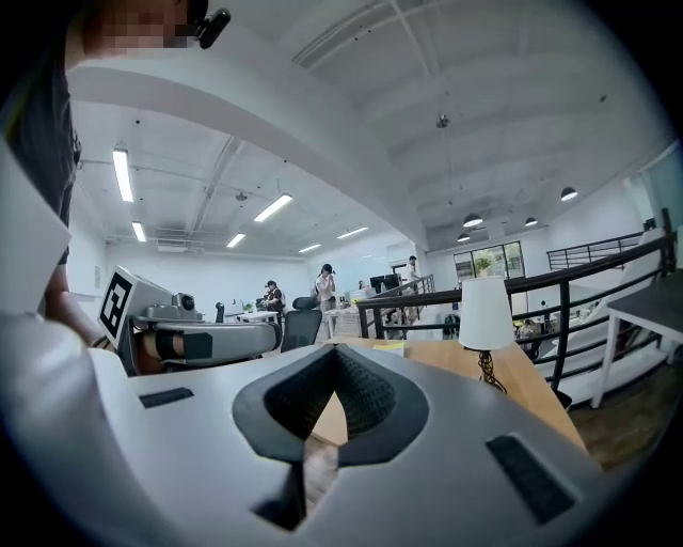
Give me the range from the camera to pixel [411, 126]. -> 2.23 m
In this picture, how far from the camera is pixel [437, 151]? -> 2.79 m
Determine the distance from pixel [437, 151] to the lamp near [486, 321]. -> 4.11 m
